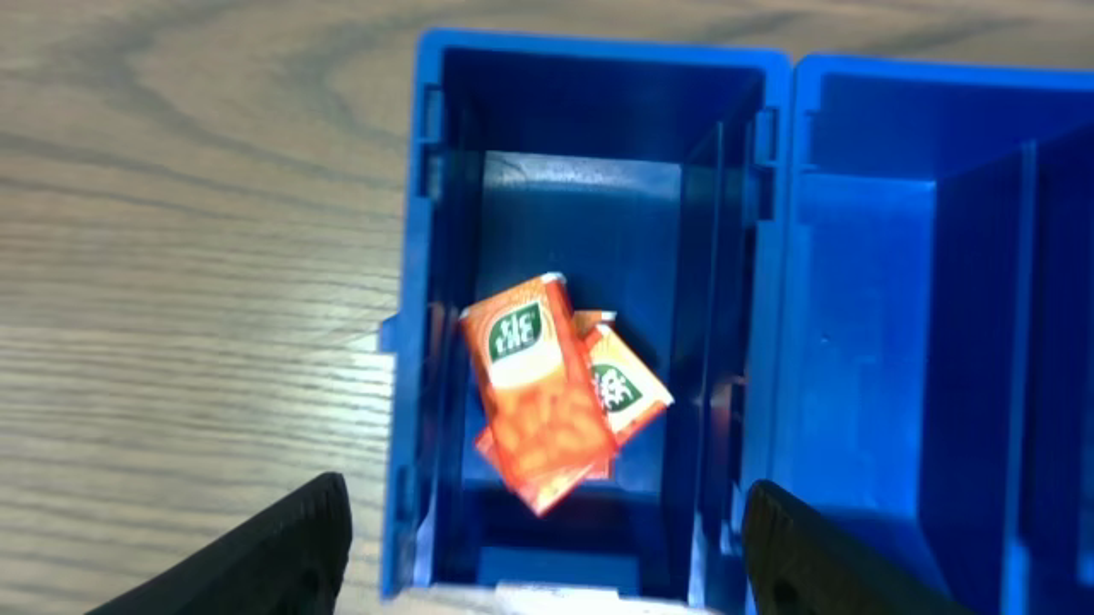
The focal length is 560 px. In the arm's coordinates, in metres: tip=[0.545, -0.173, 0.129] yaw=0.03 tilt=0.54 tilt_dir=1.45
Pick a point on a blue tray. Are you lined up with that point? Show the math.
Blue tray: at (670, 168)
Where the gripper would land: (530, 429)
Gap right in the picture ≈ 0.055 m
Gap up in the picture ≈ 0.100 m
Picture right, in the arm's axes = (cos(yaw), sin(yaw)) = (cos(0.03), sin(0.03)) = (1.000, 0.030)
Picture up, in the arm's axes = (-sin(yaw), cos(yaw)) = (-0.030, 1.000)
Move = gap right × picture right + gap up × picture up = 0.055 × (1.000, 0.030) + 0.100 × (-0.030, 1.000) = (0.052, 0.102) m
New position = tip + move = (0.545, -0.173) + (0.052, 0.102) = (0.597, -0.071) m
Distance to move = √(0.052² + 0.102²) = 0.114 m
Lined up (within 0.02 m)? 0.114 ≥ 0.02, so no
